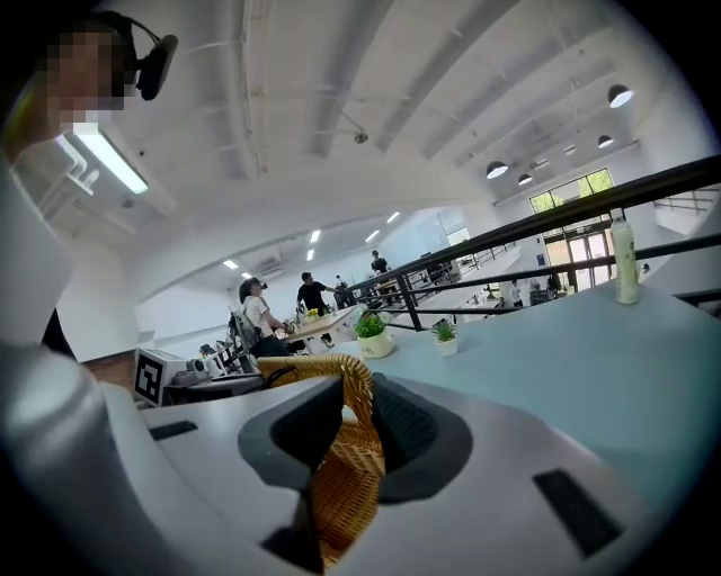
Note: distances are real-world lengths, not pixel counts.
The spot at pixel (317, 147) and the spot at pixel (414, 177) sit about 226 cm from each other.
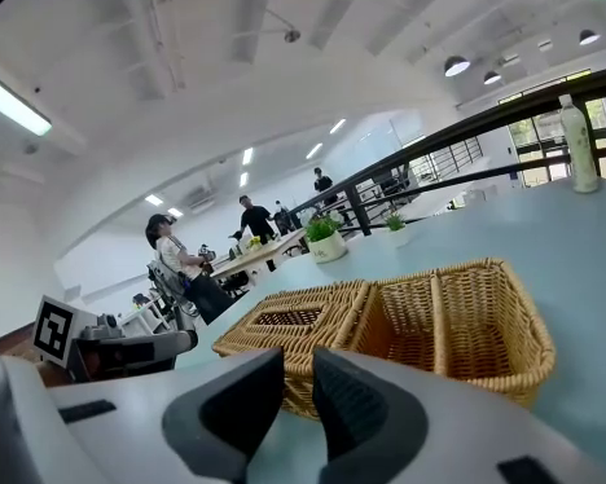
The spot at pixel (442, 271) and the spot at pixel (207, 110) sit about 326 cm from each other.
